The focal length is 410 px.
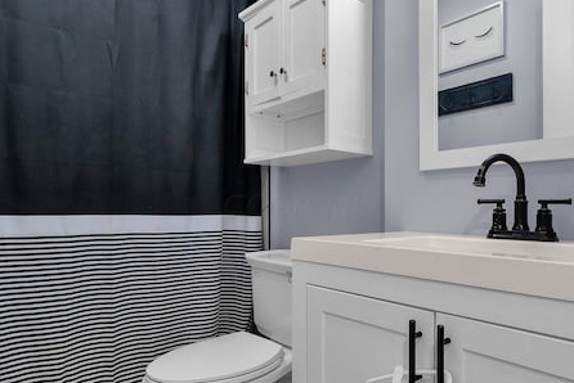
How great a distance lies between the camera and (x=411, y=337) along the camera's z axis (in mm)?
755

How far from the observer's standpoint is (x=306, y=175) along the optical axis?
185 cm

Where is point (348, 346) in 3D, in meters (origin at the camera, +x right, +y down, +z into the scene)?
(0.14, 0.35, 0.90)

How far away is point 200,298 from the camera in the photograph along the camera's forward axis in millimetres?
1800

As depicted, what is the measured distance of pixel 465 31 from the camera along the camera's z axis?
49.2 inches

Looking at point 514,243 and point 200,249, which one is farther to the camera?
point 200,249

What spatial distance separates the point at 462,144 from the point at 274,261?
2.63 feet

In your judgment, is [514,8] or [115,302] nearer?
[514,8]

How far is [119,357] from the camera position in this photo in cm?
160

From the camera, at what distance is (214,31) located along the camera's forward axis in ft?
6.27

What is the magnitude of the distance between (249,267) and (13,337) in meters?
0.94

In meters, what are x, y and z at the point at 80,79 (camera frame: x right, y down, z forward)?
(-0.76, -0.41, 1.56)

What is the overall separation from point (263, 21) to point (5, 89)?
3.20 feet

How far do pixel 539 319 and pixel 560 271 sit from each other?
0.08 metres

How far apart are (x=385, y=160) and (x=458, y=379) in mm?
867

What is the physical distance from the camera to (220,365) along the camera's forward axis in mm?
1302

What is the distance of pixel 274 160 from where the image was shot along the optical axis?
173 centimetres

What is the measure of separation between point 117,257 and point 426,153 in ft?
3.98

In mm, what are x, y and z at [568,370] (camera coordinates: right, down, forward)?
(411, 262, 563)

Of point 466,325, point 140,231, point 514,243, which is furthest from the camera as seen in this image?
point 140,231

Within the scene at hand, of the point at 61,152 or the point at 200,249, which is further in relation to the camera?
the point at 200,249

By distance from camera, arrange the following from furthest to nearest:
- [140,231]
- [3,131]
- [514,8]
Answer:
[140,231] > [3,131] > [514,8]

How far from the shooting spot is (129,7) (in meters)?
1.68
